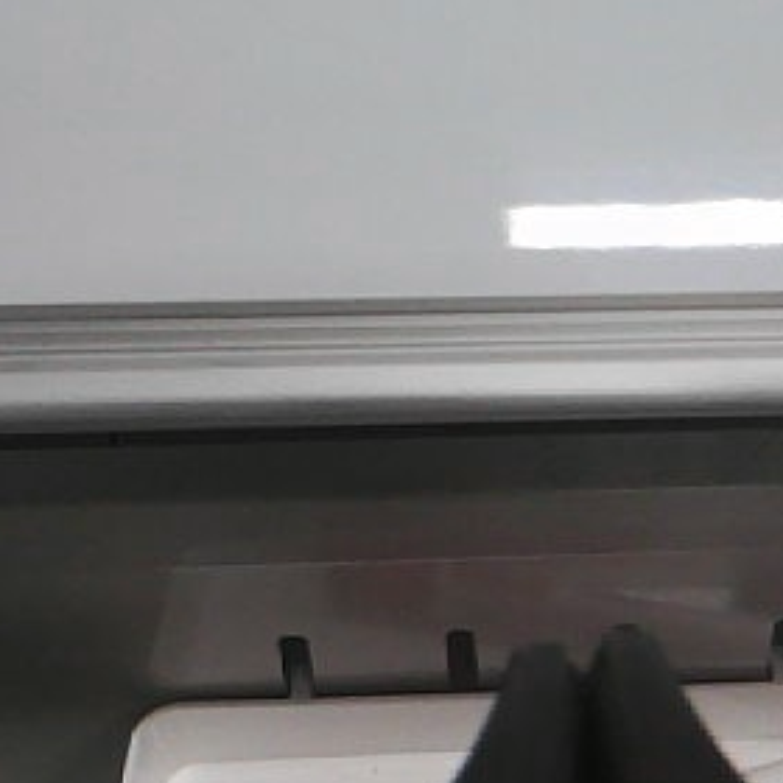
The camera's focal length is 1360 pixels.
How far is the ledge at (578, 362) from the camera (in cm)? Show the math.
True size ≈ 1.9 cm
Opposite edges: (577, 304), (580, 418)
Size in pixels = √((580 - 577)² + (418 - 304)²) = 114 px
Distance = focal length · true size / size in pixels = 1360 · 1.9 / 114 = 22.7 cm
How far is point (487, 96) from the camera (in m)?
0.228
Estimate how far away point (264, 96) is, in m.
0.226
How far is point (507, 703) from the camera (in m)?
0.099
